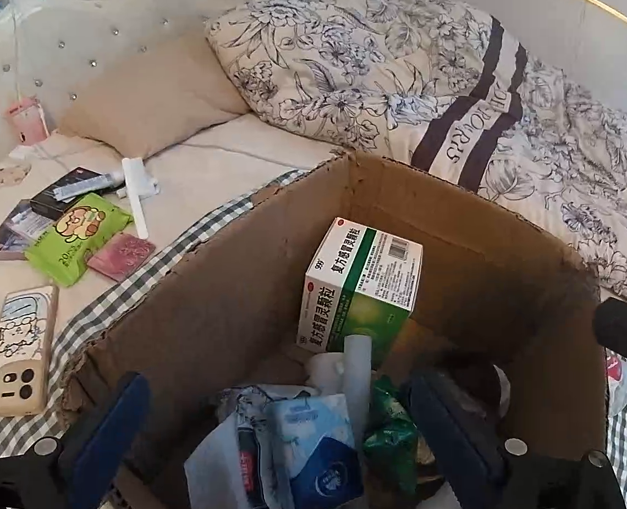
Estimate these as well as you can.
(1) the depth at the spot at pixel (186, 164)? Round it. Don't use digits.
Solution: Fifty-five centimetres
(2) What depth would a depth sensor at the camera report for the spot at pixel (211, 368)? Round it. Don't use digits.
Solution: Twenty centimetres
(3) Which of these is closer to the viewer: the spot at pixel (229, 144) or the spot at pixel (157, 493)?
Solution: The spot at pixel (157, 493)
